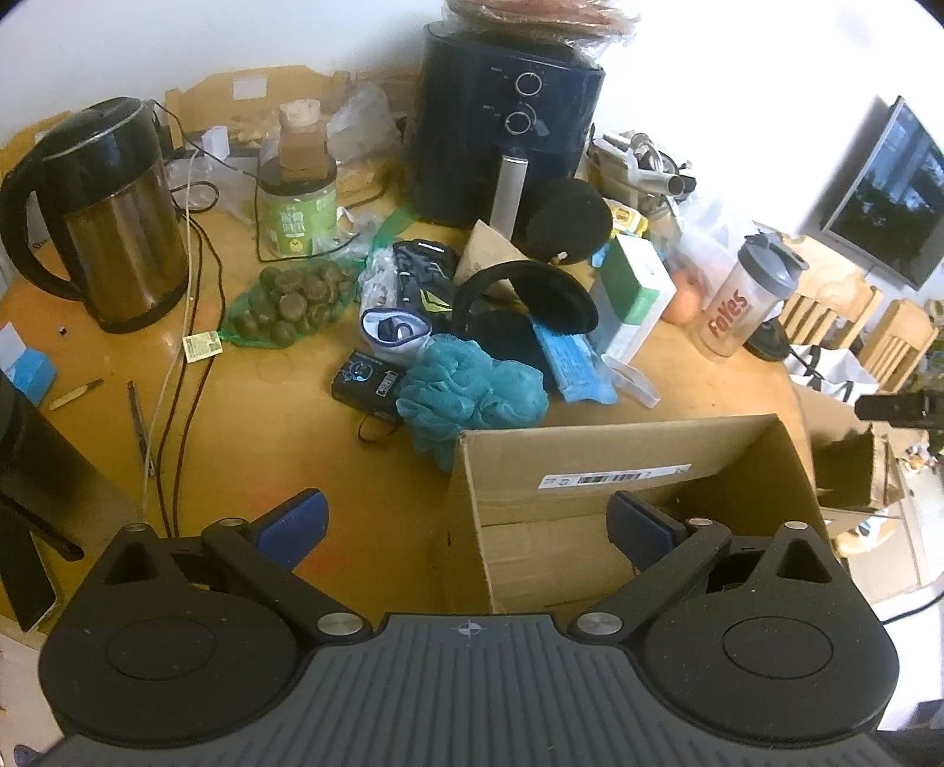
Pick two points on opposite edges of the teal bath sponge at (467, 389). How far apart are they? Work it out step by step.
Actual size: about 10.5 cm
Endpoints: (404, 421), (521, 363)
Size in the image = sqrt((521 - 404)^2 + (421 - 363)^2) = 131 px
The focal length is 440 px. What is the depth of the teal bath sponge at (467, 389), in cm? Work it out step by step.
Distance from the camera = focal length * actual size / size in the image = 440 * 10.5 / 131 = 35.3 cm
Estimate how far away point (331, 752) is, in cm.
3.5
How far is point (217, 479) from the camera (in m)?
0.348
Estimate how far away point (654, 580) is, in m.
0.070
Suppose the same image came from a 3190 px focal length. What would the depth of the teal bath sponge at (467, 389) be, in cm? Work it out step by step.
Distance from the camera = focal length * actual size / size in the image = 3190 * 10.5 / 131 = 255.7 cm
